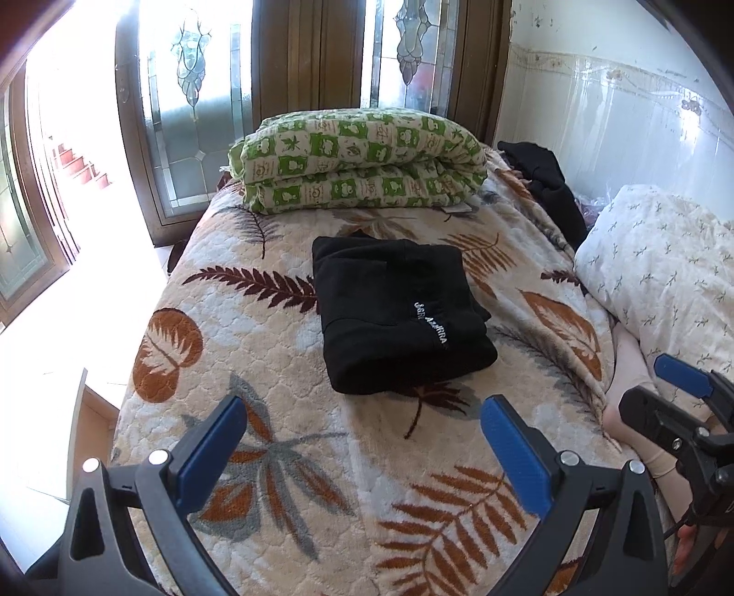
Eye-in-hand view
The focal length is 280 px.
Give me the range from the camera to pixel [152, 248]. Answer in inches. 44.2 inches
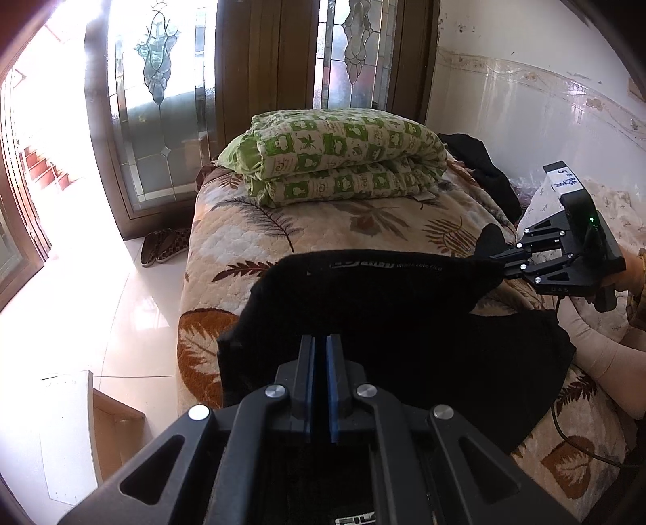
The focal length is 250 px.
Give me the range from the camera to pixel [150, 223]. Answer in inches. 41.1 inches
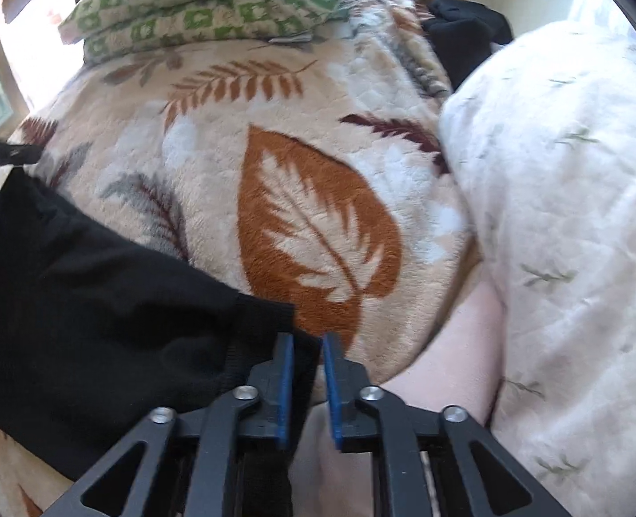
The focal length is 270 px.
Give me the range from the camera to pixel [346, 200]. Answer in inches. 7.1 inches
